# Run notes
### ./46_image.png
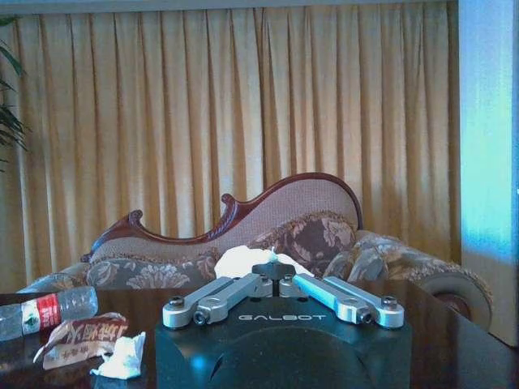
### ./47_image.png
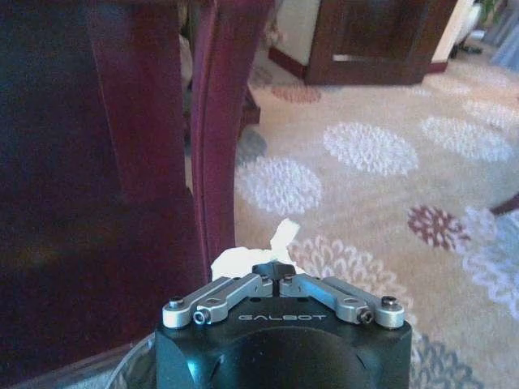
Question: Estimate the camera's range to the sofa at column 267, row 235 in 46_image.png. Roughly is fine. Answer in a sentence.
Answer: The distance from the camera to the sofa at column 267, row 235 in 46_image.png is 1.7 metres.

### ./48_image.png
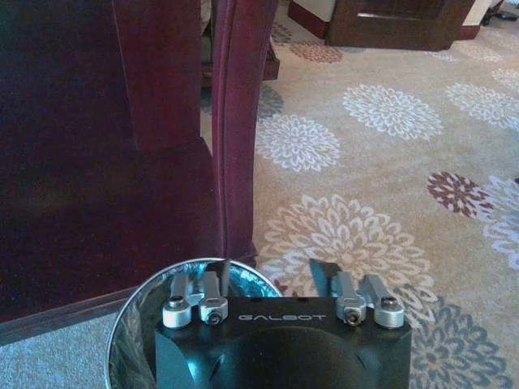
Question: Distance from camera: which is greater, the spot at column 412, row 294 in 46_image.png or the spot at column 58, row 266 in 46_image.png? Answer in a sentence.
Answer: Comparing the spot at column 58, row 266 in 46_image.png and the spot at column 412, row 294 in 46_image.png, the more distant object is the spot at column 58, row 266 in 46_image.png.

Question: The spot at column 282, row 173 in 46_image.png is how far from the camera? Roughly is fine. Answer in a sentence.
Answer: The spot at column 282, row 173 in 46_image.png has a depth from the camera of 2.5 metres.

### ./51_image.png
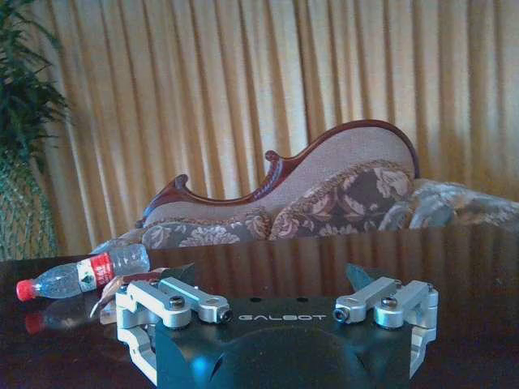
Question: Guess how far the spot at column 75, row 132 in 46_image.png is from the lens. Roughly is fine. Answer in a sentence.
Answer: The image puts the spot at column 75, row 132 in 46_image.png at a depth of 2.4 metres.

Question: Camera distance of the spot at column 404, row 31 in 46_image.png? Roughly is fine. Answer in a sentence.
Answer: As far as I can tell, the spot at column 404, row 31 in 46_image.png is 2.5 metres from the camera.

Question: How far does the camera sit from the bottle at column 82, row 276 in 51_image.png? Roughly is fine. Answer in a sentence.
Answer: From where the picture was taken, the bottle at column 82, row 276 in 51_image.png is about 0.5 metres away.

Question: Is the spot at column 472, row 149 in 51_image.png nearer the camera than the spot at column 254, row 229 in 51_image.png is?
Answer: no

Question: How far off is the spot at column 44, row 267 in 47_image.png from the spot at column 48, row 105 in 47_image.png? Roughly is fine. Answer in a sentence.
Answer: The real-world distance between the spot at column 48, row 105 in 47_image.png and the spot at column 44, row 267 in 47_image.png is approximately 0.4 metres.

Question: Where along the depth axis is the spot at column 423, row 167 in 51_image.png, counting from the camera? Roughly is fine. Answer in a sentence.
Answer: As far as I can tell, the spot at column 423, row 167 in 51_image.png is 2.3 metres from the camera.

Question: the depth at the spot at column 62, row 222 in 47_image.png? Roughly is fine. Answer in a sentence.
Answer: The distance between the lens and the spot at column 62, row 222 in 47_image.png is 0.8 metres.

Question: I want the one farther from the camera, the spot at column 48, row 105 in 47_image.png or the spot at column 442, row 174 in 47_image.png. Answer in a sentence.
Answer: Of the spot at column 48, row 105 in 47_image.png and the spot at column 442, row 174 in 47_image.png, the one farther from the camera is the spot at column 442, row 174 in 47_image.png.

